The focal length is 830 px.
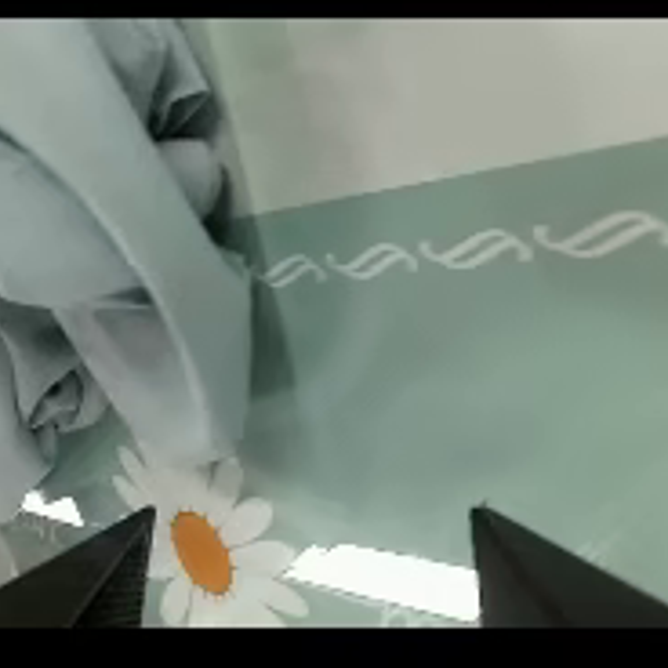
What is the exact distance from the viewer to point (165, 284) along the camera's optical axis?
0.24m

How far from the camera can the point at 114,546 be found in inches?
6.48

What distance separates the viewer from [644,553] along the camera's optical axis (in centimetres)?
21.8

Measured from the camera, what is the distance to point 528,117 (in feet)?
0.68

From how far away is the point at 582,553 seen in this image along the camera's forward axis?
0.759ft

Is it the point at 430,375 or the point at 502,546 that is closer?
the point at 502,546

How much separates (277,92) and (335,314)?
0.230ft

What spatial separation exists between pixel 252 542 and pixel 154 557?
80 mm

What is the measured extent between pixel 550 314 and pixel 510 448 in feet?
0.14

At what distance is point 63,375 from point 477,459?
0.19 meters

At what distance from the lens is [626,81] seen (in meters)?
0.19

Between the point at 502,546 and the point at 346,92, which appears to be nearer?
the point at 502,546

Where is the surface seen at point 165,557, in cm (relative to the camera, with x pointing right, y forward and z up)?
(-7.9, 38.5, -10.5)

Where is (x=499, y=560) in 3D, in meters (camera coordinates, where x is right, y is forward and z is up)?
(0.035, 0.175, -0.048)

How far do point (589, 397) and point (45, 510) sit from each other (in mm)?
343

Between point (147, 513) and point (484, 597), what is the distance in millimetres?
79

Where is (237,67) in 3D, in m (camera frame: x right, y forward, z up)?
(-0.030, 0.263, 0.083)

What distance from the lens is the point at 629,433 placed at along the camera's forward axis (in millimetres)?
212

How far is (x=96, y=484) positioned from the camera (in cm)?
41.0

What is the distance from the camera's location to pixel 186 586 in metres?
0.38
